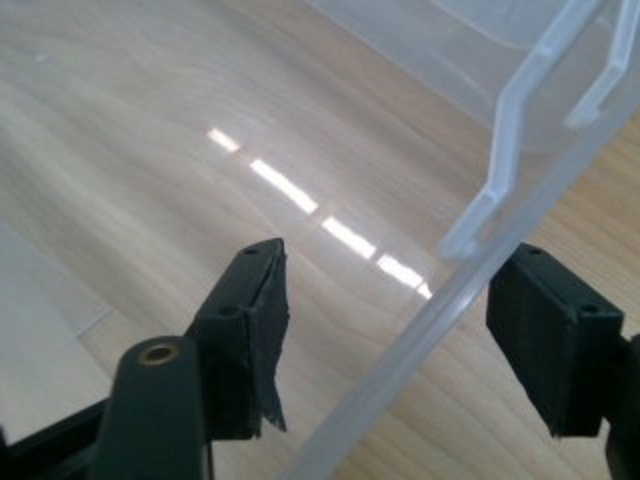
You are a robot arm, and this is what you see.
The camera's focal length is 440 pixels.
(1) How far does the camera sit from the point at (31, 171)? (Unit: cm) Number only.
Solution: 20.7
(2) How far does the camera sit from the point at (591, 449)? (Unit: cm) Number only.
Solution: 15.4
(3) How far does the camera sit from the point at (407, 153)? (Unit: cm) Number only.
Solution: 21.4
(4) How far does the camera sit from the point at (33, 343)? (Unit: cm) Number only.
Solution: 17.2
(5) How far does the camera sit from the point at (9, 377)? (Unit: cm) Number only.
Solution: 16.6
